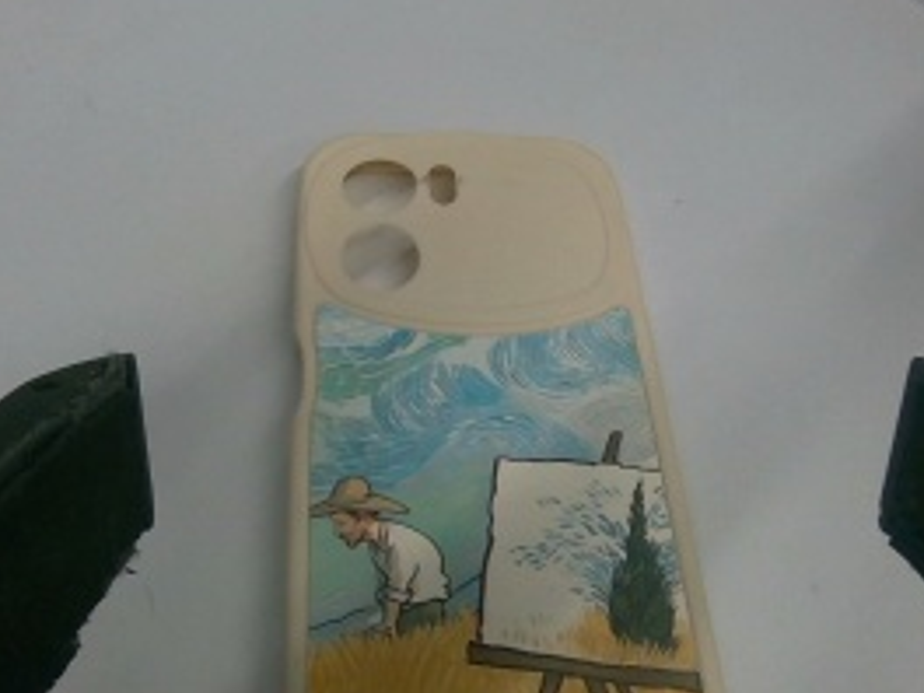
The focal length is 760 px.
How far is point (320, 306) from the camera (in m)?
0.171
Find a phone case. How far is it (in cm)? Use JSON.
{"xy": [502, 624], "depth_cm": 14.1}
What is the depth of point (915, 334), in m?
0.199
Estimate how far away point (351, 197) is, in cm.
19.0
